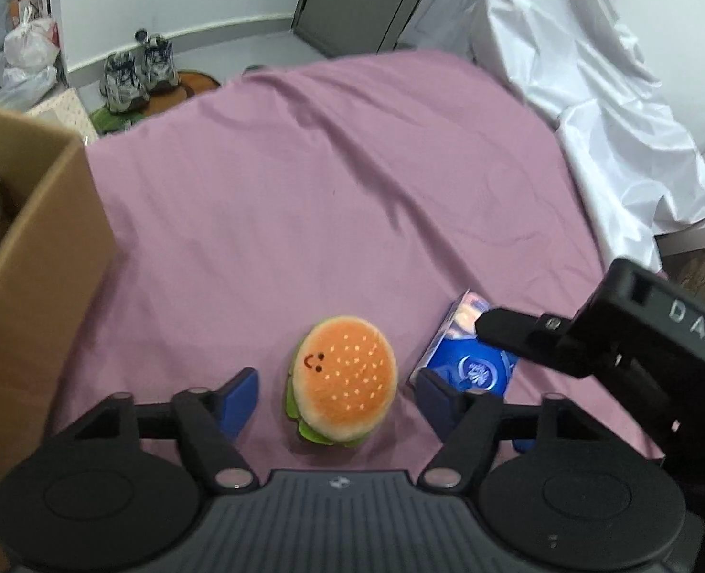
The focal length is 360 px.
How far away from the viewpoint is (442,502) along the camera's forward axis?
53 millimetres

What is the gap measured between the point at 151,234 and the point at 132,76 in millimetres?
883

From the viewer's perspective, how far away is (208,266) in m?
0.180

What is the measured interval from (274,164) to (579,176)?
0.348 metres

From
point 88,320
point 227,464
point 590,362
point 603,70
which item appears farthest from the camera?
point 603,70

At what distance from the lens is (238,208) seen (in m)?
0.200

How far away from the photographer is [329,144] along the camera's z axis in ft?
0.796

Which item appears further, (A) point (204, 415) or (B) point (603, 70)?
(B) point (603, 70)

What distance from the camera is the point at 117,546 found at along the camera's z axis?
0.035 metres

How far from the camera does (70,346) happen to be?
0.123m

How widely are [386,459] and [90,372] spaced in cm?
15.5

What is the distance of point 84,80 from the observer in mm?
722

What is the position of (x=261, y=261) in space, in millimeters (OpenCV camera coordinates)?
(-50, -14, 191)

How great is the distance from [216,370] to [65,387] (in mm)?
82

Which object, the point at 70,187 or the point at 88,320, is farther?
the point at 88,320

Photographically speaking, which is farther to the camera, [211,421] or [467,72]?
[467,72]

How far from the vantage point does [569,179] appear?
352 millimetres

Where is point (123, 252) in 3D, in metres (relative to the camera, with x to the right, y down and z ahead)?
(-0.126, -0.019, 0.167)

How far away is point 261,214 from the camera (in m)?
0.203

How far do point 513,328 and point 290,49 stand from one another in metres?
1.386

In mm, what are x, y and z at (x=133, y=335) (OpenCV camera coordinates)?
(-109, 24, 153)

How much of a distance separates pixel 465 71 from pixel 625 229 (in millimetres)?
290

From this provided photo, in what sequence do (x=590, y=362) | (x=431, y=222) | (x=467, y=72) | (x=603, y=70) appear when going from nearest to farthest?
(x=590, y=362) < (x=431, y=222) < (x=467, y=72) < (x=603, y=70)
